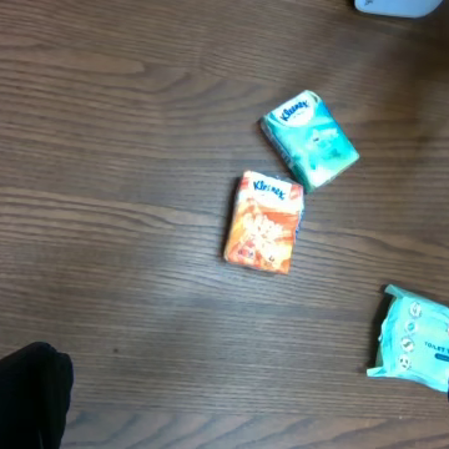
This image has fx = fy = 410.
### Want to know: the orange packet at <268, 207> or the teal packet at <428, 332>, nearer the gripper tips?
The orange packet.

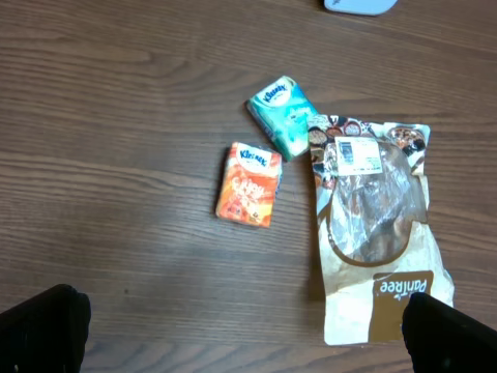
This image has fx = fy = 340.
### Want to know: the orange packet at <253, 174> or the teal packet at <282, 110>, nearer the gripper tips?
The orange packet.

